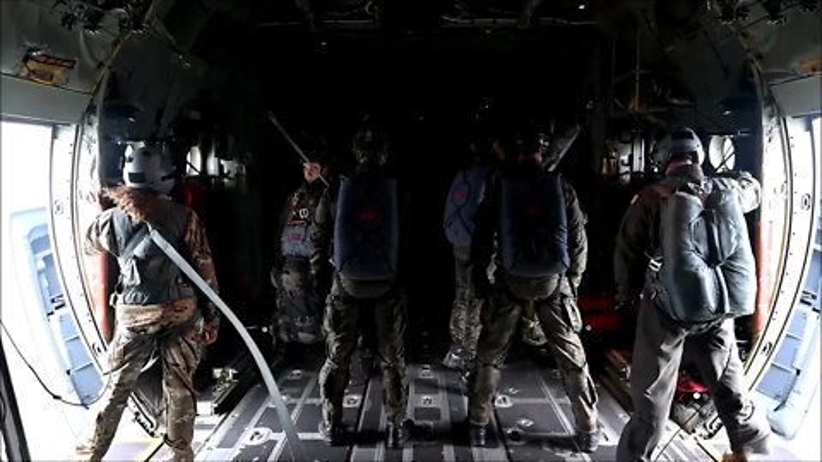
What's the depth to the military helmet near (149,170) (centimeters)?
Roughly 341.7 cm.
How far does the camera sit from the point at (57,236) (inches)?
Roughly 135.1 in.
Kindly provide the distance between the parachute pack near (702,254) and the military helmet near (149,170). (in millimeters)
Roughly 2407 mm.
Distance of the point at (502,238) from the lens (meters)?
Roughly 3.547 m.
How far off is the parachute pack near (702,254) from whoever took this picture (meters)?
Roughly 3.322 m.
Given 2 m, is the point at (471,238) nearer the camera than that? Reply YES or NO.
NO.
